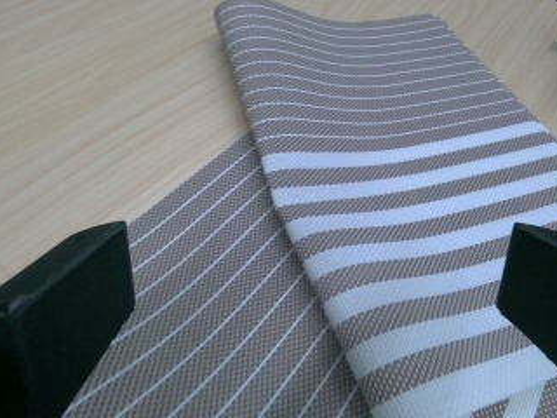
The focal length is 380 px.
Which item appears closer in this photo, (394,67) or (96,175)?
(96,175)

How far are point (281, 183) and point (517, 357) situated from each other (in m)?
0.147

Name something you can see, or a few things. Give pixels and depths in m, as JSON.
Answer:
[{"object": "table", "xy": [61, 112], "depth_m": 0.257}, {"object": "striped mat", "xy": [399, 183], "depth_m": 0.240}]

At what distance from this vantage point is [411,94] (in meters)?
0.294

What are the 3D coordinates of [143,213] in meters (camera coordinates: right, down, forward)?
(-0.075, 0.002, 0.212)

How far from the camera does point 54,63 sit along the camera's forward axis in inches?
11.29

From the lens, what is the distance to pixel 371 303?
0.558ft

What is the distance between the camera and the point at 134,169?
0.232 m

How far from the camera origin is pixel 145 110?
264 millimetres

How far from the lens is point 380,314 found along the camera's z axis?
167 mm

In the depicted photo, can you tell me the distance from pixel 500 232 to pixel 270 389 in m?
0.162

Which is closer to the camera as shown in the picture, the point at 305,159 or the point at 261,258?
the point at 261,258

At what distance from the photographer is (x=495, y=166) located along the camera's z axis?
0.837 ft

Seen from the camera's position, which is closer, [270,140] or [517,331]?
[517,331]

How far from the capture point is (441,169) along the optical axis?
250mm

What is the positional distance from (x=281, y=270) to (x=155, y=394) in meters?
0.080

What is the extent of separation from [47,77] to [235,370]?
25.1 centimetres

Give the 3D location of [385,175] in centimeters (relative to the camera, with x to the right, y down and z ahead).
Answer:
(6.9, -2.2, 24.2)
